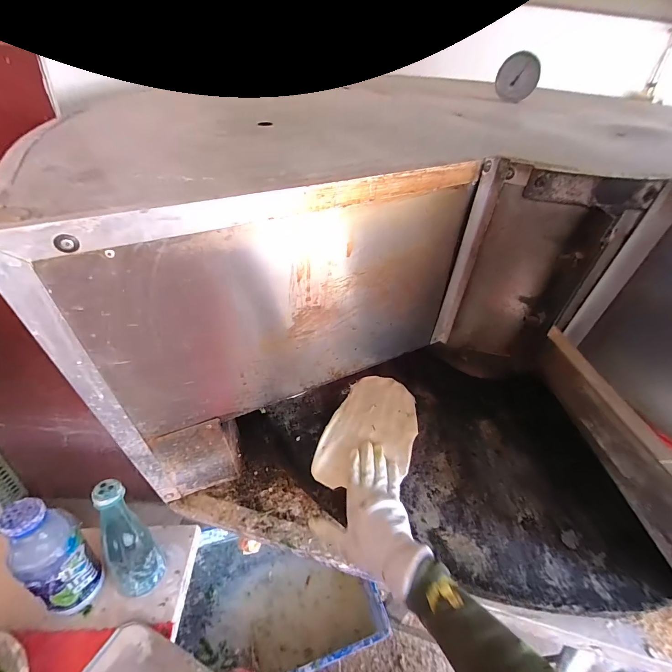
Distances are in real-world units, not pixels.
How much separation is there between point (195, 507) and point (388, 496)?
322mm

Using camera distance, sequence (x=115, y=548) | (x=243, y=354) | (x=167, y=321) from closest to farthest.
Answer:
(x=167, y=321)
(x=243, y=354)
(x=115, y=548)

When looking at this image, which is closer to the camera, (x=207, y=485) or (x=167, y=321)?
(x=167, y=321)

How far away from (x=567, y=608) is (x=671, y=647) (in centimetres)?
17.5

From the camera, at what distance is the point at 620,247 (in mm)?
447

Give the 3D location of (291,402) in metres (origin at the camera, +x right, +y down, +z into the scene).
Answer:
(-0.083, 0.123, 0.604)

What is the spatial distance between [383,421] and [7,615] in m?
0.816

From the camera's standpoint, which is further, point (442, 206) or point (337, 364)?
point (337, 364)

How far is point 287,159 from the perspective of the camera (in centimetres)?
36.2

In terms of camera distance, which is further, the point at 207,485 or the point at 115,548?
the point at 207,485

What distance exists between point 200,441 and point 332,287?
0.946ft

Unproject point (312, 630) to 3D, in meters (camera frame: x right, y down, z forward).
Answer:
(-0.049, 0.621, 0.687)

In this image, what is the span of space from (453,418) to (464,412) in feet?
0.086

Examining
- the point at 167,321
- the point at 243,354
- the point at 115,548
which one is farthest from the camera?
the point at 115,548

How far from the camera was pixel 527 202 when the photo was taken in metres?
0.429

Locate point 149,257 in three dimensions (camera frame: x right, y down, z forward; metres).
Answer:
(-0.160, -0.067, 0.279)

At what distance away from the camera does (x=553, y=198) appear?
1.358ft

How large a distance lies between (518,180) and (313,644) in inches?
36.10

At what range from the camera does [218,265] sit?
0.314m

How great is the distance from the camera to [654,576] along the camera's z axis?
1.470 feet

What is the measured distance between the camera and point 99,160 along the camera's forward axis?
13.13 inches

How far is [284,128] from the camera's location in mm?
450

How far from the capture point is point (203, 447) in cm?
47.4
